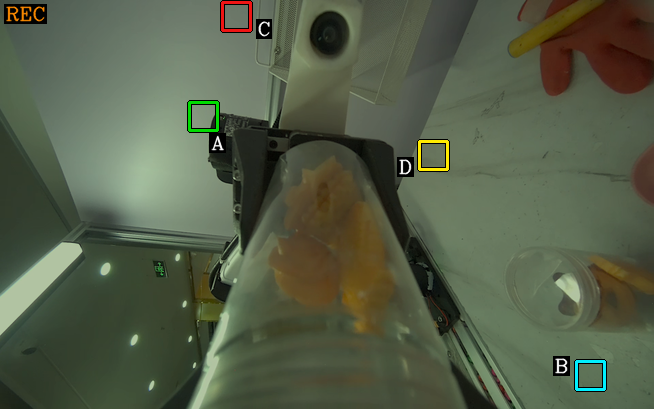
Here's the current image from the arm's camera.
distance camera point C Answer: Estimated at 481 mm.
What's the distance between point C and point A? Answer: Around 226 mm, point to point.
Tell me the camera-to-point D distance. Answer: Depth: 550 mm.
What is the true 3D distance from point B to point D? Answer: Roughly 411 mm.
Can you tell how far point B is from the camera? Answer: The camera is 247 mm from point B.
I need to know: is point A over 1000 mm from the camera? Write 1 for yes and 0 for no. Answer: 0
